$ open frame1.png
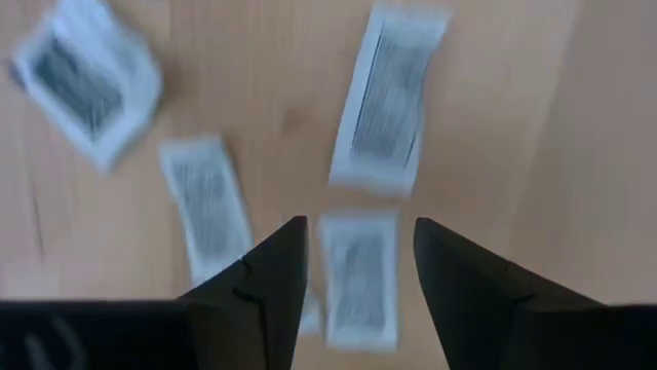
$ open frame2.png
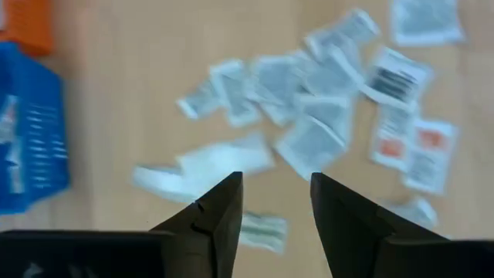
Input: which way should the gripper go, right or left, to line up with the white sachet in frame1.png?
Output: Left.
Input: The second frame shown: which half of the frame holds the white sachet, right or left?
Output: Right.
